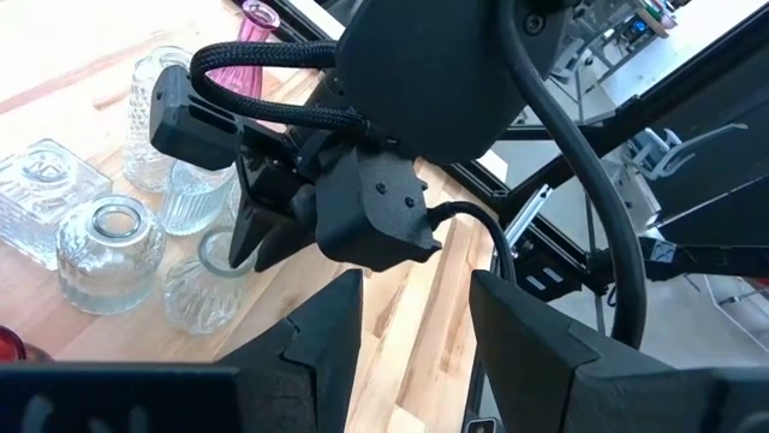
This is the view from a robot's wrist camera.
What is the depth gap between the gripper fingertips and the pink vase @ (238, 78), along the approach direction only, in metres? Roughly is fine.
About 0.32 m.
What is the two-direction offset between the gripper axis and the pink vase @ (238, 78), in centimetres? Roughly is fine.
Move 16 cm to the left and 6 cm up.
